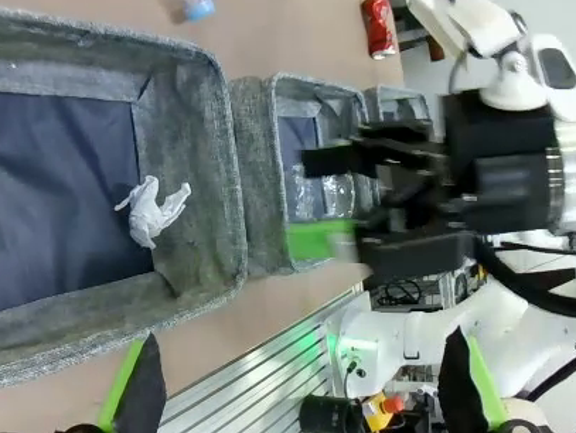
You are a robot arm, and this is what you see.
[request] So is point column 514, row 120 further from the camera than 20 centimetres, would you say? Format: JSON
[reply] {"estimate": true}
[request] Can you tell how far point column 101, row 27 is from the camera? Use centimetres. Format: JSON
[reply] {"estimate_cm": 32.4}
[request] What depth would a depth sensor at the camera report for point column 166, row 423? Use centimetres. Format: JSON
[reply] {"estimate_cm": 64.6}
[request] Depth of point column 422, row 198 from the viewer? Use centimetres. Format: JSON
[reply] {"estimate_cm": 29.9}
